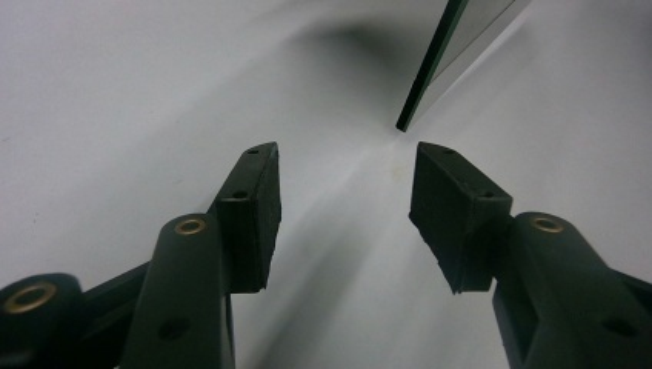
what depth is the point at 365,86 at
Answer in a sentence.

The point at 365,86 has a depth from the camera of 0.171 m.

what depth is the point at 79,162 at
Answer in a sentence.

The point at 79,162 has a depth from the camera of 0.121 m.

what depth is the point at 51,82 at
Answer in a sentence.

The point at 51,82 has a depth from the camera of 0.136 m.

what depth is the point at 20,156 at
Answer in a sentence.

The point at 20,156 has a depth from the camera of 0.118 m.

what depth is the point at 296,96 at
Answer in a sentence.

The point at 296,96 has a depth from the camera of 0.159 m.

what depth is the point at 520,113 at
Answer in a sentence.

The point at 520,113 has a depth from the camera of 0.186 m.

